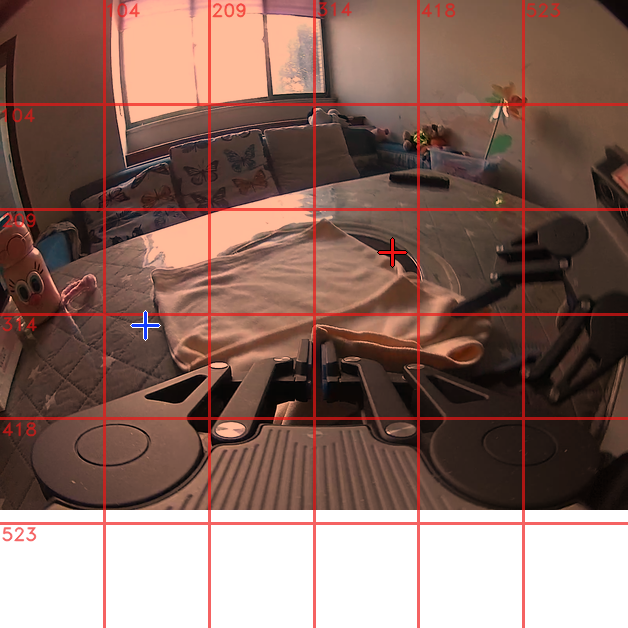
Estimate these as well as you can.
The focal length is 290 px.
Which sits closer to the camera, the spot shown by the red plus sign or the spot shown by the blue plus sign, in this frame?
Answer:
spot shown by the blue plus sign
